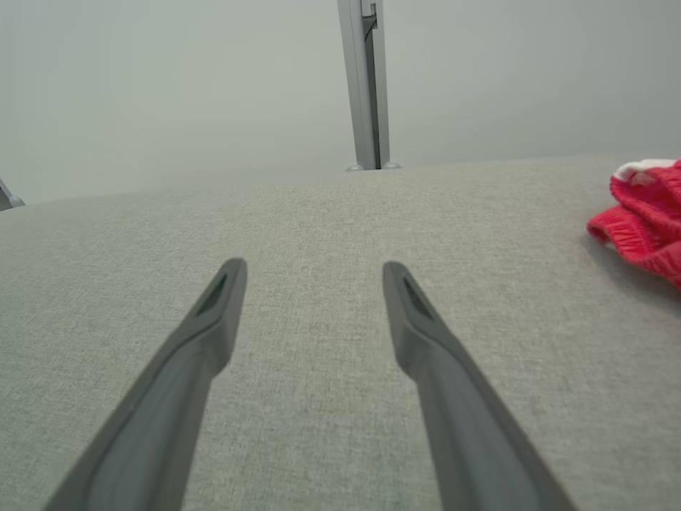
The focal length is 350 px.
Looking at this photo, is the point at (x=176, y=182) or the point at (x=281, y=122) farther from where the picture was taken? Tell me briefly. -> My answer is the point at (x=176, y=182).
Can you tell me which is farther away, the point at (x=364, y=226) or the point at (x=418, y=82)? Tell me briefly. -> the point at (x=418, y=82)
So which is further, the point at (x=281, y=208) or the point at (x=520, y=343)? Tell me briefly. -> The point at (x=281, y=208) is further.
